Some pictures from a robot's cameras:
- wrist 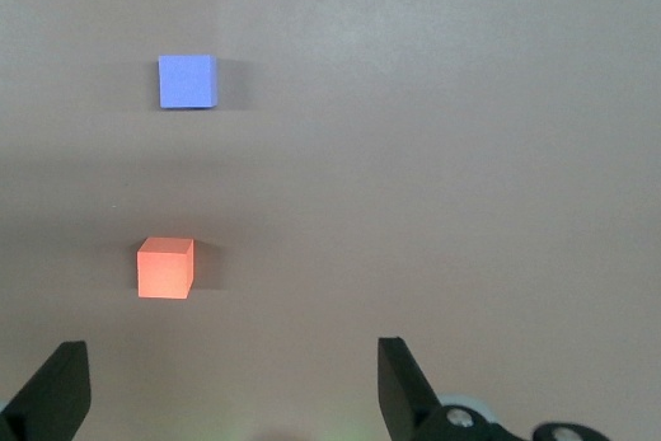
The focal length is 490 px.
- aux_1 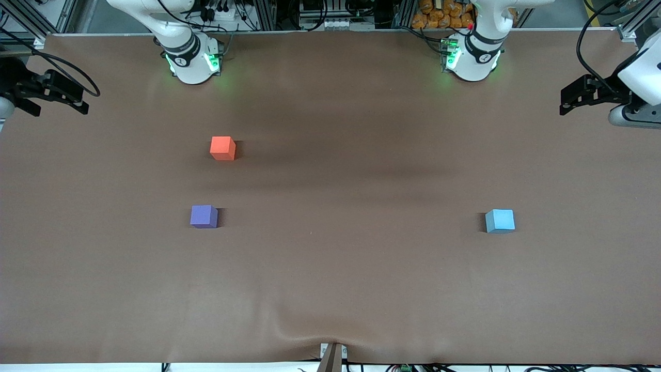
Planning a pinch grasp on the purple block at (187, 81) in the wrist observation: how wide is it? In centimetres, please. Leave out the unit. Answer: 6.7
